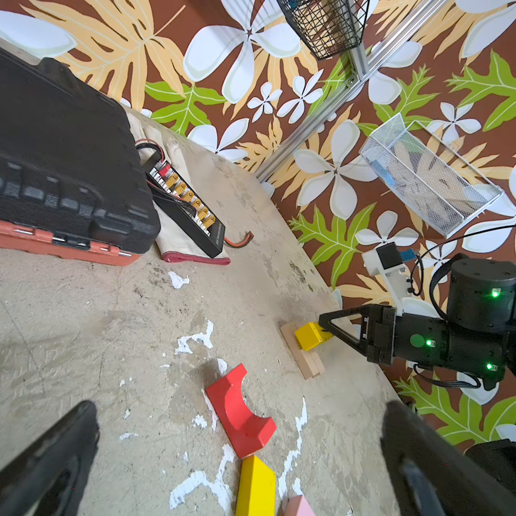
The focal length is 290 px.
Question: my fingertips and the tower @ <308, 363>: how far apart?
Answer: approximately 34.2 centimeters

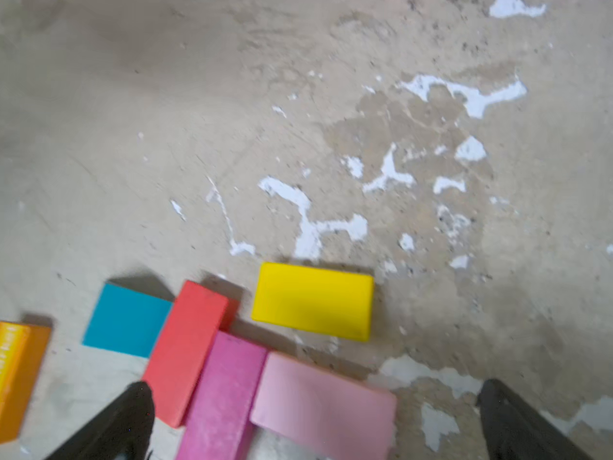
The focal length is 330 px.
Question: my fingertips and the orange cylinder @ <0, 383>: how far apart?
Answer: approximately 20.1 centimeters

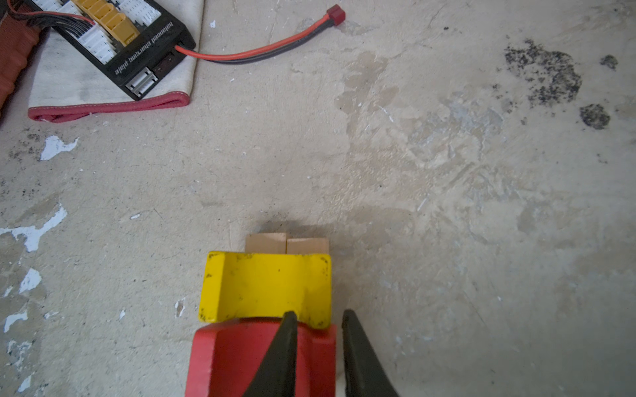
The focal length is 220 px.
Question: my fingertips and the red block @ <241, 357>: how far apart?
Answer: approximately 3.7 centimeters

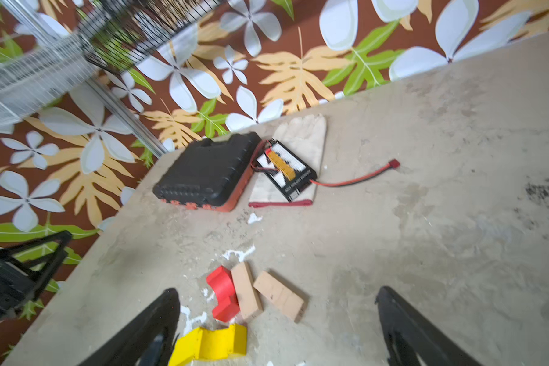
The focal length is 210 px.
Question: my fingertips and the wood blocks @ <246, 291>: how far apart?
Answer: approximately 22.3 centimeters

